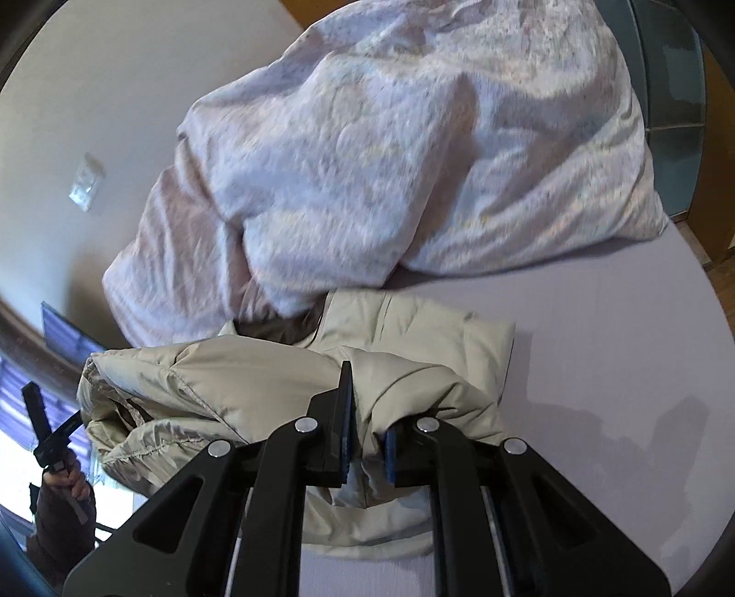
between the duvet at (x=390, y=152) and pixel (x=299, y=222) which is further from camera pixel (x=299, y=222)
What is the distance between pixel (x=396, y=314) and the duvet at (x=390, y=152), measured point to point, in centimeters? Just the number. 18.0
Estimate the camera's range to pixel (x=308, y=203). In centimeters, please. Just the number. 30.9
Quick one: depth of pixel (x=335, y=99), in centimeters? Just the number. 22.4
For this image, determine the depth of pixel (x=535, y=430). In centimeters, please. Just the number. 20.2
what depth is pixel (x=313, y=102) at
In centimeters, please. Just the number. 23.0
Can you tell how much farther the camera is from pixel (x=396, y=314) than from pixel (x=450, y=196), in centimeters? Just the number. 5.9
Let me check the distance from pixel (x=535, y=430) to pixel (x=308, y=203). In centimeters, please. Just the number. 33.5
